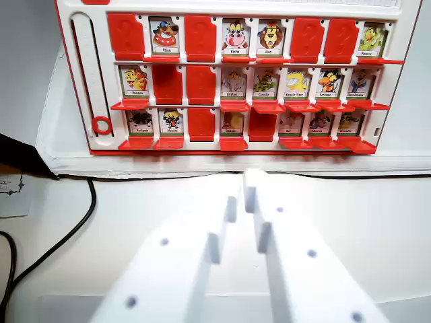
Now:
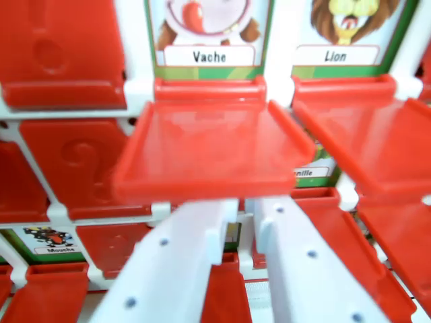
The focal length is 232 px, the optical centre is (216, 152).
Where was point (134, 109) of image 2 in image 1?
[216, 62]
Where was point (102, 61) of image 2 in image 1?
[211, 50]
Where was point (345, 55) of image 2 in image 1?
[270, 51]
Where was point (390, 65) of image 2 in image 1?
[282, 54]
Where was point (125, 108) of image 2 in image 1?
[214, 62]
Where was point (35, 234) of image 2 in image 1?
[166, 120]
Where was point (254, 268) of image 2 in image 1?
[250, 141]
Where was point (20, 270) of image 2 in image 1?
[157, 135]
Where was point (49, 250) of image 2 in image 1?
[168, 130]
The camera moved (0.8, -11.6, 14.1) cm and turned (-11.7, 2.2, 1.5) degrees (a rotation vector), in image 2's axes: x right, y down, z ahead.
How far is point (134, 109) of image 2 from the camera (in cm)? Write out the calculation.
In image 1: (216, 62)
Lens distortion: small
Corrected for the turn = (216, 62) rotated by (11.7, -2.2, -1.5) degrees = (203, 2)
Disparity in y = 2 − 109 = -107 px
Pixels from centre = 2 − 152 = -150 px
Depth = (focal length × move down − pixels from centre × move ahead) ÷ disparity = (232 × (-11.6) − (-150) × 14.1) ÷ (-107) = (-2691.2 − (-2115)) ÷ (-107) = -576.2 ÷ (-107) = 5.4 cm
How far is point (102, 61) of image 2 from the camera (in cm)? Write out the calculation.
In image 1: (211, 50)
Lens distortion: small
Corrected for the turn = (211, 50) rotated by (11.7, -2.2, -1.5) degrees = (197, -13)
Disparity in x = 197 − 102 = 95 px
Pixels from centre = 197 − 216 = -19 px
Depth = (focal length × move right − pixels from centre × move ahead) ÷ disparity = (232 × 0.8 − (-19) × 14.1) ÷ 95 = (185.6 − (-267.9)) ÷ 95 = 453.5 ÷ 95 = 4.8 cm
